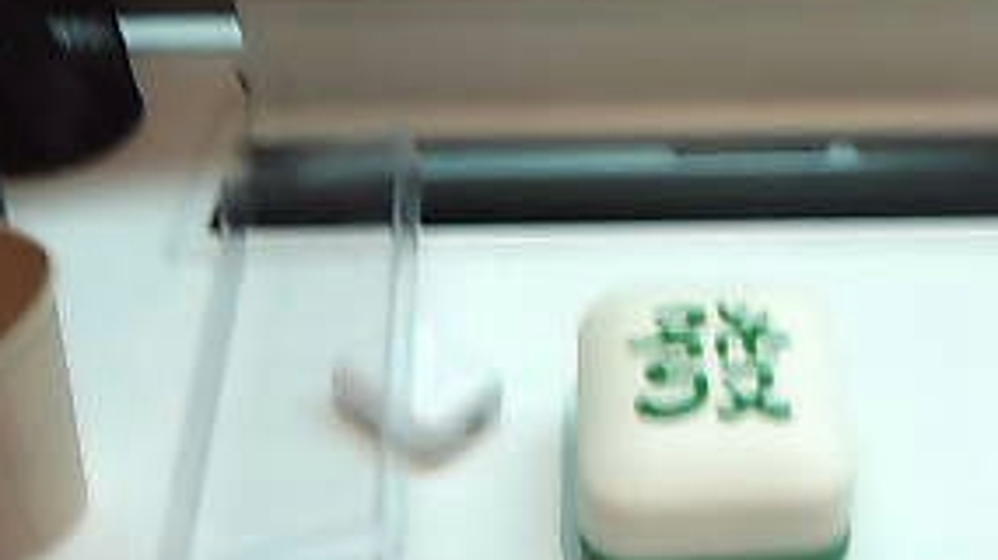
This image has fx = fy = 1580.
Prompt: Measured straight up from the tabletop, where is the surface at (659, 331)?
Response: 6.3 centimeters

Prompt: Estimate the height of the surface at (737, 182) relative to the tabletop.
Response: 0.0 centimeters

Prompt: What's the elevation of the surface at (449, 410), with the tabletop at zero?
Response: 1.8 centimeters

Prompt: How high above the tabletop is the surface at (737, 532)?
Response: 4.1 centimeters

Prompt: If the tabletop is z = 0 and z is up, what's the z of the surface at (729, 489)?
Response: 5.5 centimeters

